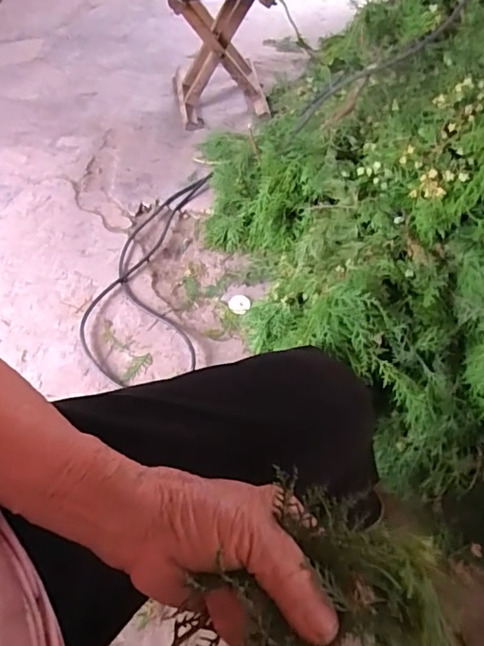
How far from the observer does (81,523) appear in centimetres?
28.4

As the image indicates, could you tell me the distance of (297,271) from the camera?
0.916 m

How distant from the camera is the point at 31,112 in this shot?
129.8cm

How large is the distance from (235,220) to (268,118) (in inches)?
14.74

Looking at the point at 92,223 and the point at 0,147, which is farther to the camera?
the point at 0,147

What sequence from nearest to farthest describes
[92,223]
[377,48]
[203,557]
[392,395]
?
[203,557]
[392,395]
[377,48]
[92,223]

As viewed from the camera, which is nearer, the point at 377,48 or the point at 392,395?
the point at 392,395

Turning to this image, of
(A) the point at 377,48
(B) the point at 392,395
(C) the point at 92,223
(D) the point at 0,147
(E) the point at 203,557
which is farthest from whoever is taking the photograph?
(D) the point at 0,147

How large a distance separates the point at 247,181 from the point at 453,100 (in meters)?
0.435

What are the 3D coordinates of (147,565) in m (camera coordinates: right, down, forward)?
(-0.049, 0.123, 0.272)

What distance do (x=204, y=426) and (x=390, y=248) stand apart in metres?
0.572

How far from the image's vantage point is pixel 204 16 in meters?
1.157

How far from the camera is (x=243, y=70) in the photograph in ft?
4.370

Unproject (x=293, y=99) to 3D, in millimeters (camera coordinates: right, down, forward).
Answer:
(139, -608, 1327)

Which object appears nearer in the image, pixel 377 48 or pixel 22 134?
pixel 377 48

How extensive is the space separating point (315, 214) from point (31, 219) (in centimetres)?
61.1

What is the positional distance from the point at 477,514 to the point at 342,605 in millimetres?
584

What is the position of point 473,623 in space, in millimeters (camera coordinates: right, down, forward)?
(284, 365, 672)

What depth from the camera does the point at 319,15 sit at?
5.221 ft

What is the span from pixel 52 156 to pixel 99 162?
124 mm

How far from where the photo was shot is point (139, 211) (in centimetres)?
109.9

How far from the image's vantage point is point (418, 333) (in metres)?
0.704

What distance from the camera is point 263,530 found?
10.07 inches
